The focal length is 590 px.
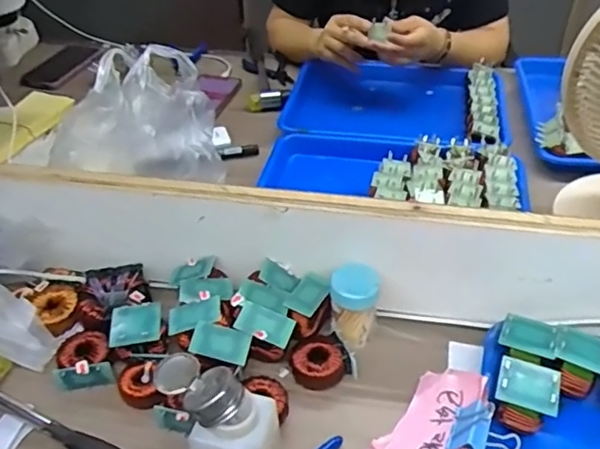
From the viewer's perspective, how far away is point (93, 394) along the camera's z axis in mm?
548

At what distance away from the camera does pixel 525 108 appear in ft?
2.94

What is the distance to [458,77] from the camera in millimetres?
1027

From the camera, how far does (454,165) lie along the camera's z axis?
2.456 feet

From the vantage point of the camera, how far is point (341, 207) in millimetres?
538

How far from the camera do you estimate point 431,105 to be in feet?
3.25

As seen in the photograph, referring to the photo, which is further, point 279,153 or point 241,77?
point 241,77

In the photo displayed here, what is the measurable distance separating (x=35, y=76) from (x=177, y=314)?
27.50 inches

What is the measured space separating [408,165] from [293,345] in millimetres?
303

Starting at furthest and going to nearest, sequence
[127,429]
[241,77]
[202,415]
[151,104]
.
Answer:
[241,77] → [151,104] → [127,429] → [202,415]

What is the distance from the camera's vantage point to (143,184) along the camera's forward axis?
571mm

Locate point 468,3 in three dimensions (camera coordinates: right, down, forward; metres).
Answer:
(0.305, -0.401, 1.067)

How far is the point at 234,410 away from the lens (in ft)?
1.34

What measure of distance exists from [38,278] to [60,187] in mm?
106

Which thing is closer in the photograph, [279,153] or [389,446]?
[389,446]

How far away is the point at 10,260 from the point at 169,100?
0.25 metres

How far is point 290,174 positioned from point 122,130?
238 millimetres

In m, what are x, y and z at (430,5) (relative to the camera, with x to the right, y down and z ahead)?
(0.237, -0.397, 1.068)

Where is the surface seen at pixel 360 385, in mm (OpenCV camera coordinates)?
(57, 150, 551)

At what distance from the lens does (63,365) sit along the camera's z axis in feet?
1.76

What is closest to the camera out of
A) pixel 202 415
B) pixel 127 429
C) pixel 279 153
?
pixel 202 415

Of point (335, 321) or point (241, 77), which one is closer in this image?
point (335, 321)

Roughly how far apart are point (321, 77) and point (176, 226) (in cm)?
48.1
